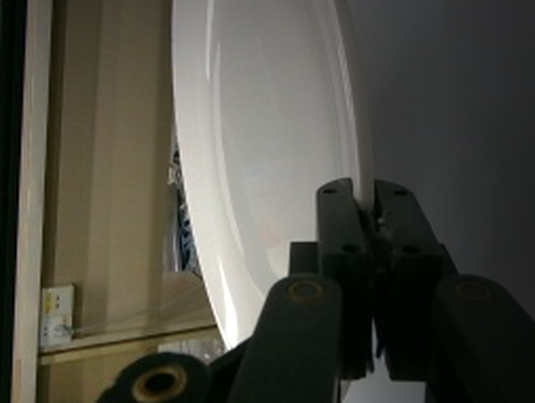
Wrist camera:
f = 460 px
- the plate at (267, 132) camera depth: 0.20 metres
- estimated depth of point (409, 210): 0.09 metres
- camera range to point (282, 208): 0.20 metres
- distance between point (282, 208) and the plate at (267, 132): 0.03 metres
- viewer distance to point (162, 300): 1.50 metres
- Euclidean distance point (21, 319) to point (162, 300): 0.37 metres
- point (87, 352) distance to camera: 1.38 metres
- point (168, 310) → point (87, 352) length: 0.25 metres
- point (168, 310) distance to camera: 1.51 metres
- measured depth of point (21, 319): 1.31 metres
